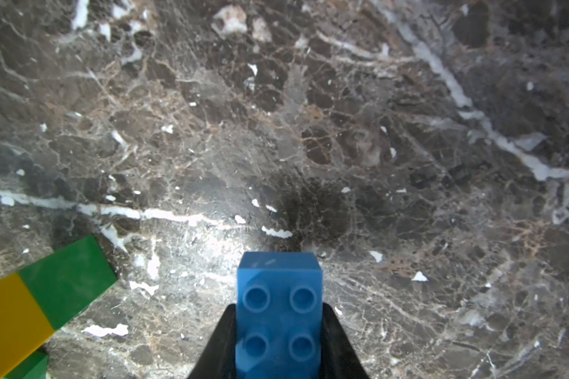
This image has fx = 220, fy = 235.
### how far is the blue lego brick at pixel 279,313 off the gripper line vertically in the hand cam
About 1.3 centimeters up.

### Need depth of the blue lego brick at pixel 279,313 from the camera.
Estimated at 8.1 centimeters.

